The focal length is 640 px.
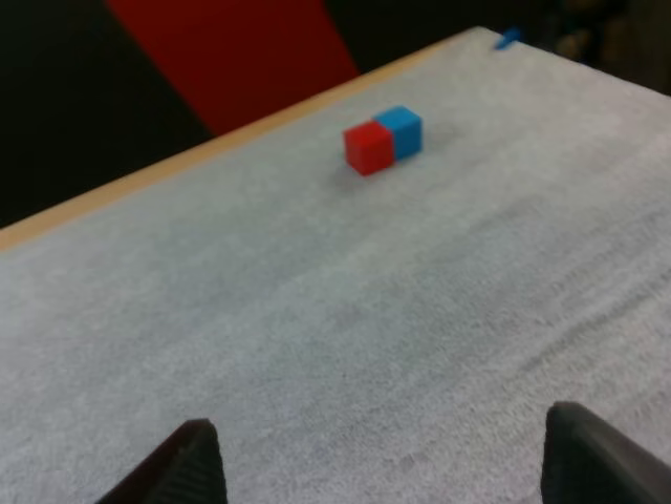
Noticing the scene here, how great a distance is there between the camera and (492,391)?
46.1cm

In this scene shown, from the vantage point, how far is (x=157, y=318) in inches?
21.84

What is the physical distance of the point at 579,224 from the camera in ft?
1.930

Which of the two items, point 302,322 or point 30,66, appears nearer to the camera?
point 302,322

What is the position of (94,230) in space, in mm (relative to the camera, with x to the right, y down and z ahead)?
(-262, -34, 663)

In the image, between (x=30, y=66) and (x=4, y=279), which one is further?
(x=30, y=66)

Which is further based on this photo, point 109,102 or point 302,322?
point 109,102

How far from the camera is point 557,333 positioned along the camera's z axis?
0.494 meters

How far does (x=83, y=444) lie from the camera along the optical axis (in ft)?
1.526

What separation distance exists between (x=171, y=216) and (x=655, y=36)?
1.398 metres

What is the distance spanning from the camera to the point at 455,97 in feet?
2.614

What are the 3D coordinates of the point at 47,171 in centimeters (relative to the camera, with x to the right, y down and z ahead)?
(-46.8, -14.3, 100.0)

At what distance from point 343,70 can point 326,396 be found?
0.873 meters

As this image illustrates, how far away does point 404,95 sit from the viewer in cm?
81.6

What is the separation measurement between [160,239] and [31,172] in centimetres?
47.1

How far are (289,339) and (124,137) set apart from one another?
667 mm

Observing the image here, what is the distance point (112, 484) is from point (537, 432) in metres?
0.290

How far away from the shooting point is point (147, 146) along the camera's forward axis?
1072mm

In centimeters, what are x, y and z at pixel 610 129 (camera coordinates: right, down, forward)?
(28.6, -14.6, 70.2)

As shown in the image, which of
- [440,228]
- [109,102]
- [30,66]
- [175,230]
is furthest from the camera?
[109,102]

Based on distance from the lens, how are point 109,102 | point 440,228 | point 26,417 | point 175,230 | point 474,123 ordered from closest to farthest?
point 26,417, point 440,228, point 175,230, point 474,123, point 109,102

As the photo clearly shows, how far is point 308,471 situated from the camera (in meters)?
0.429

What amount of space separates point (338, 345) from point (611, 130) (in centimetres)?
40.9
